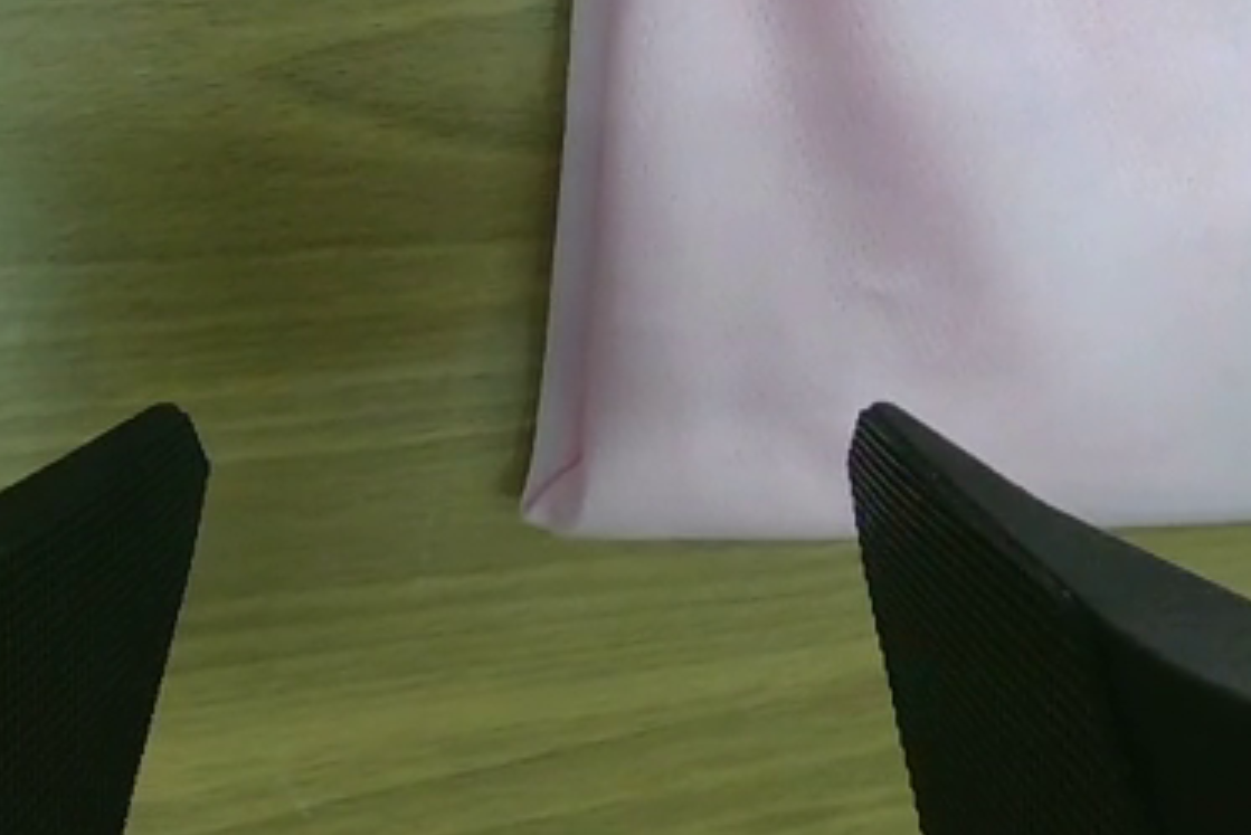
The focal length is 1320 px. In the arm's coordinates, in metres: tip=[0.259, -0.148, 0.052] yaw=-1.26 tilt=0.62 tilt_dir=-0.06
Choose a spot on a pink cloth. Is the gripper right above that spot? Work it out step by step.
Pink cloth: pixel (1105, 25)
Where the gripper would land: (456, 297)
Error right in the image ≈ 0.101 m
Error up in the image ≈ 0.036 m
Image right, in the arm's axes = (cos(yaw), sin(yaw)) = (cos(-1.26), sin(-1.26)) = (0.306, -0.952)
Image up, in the arm's axes = (-sin(yaw), cos(yaw)) = (0.952, 0.306)
Move = error right × image right + error up × image up = 0.101 × (0.306, -0.952) + 0.036 × (0.952, 0.306) = (0.065, -0.085) m
New position = tip + move = (0.259, -0.148) + (0.065, -0.085) = (0.324, -0.233) m
Length of the move = √(0.065² + (-0.085)²) = 0.107 m
Lined up (within 0.02 m)? 0.107 ≥ 0.02, so no
